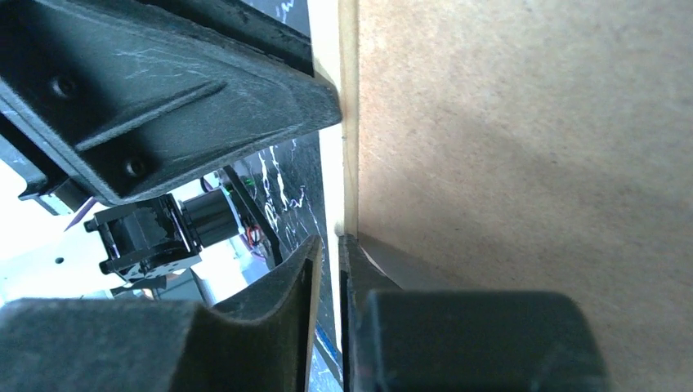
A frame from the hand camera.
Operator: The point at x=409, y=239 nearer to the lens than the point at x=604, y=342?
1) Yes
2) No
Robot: 2)
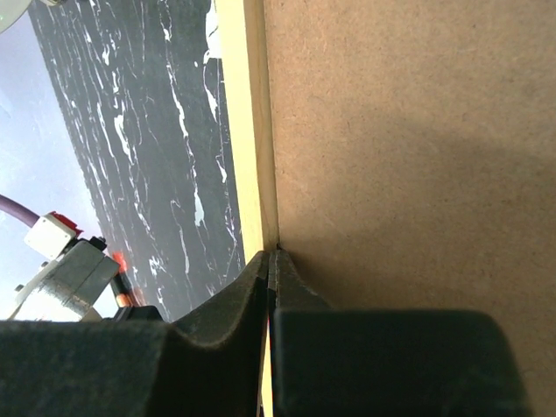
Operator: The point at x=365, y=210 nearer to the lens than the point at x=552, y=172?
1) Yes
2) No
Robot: 2)
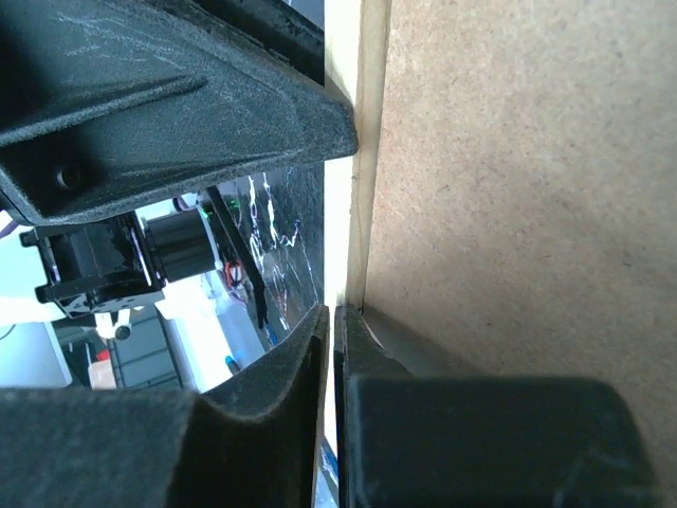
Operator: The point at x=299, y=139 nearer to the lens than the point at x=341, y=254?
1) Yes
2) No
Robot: 1)
